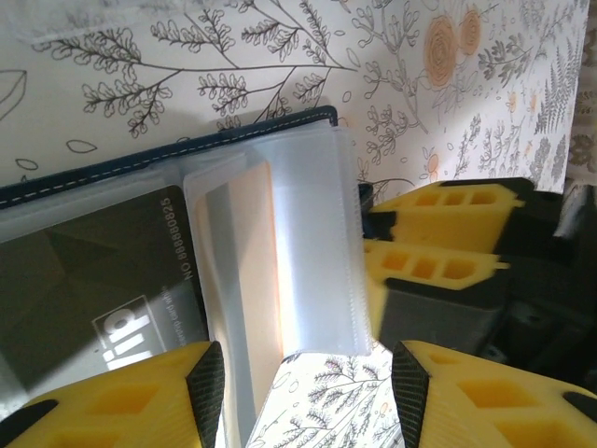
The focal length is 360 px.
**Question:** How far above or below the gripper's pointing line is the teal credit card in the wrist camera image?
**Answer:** Up 13 millimeters.

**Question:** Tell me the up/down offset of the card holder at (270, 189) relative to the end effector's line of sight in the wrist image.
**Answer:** Up 25 millimeters.

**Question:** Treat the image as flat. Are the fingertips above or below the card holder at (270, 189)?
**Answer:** Below.

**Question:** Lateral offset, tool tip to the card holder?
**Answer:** Left 13 millimeters.

